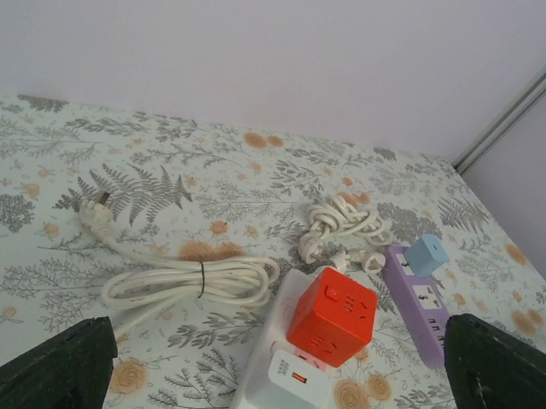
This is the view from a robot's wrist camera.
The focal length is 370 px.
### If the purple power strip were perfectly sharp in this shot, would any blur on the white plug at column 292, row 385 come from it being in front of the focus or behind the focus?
in front of the focus

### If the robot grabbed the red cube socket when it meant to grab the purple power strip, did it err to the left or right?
left

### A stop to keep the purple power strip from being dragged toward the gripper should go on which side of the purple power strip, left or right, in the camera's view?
left

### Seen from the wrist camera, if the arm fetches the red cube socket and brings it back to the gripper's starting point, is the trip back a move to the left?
yes

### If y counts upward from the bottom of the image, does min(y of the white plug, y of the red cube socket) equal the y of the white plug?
yes

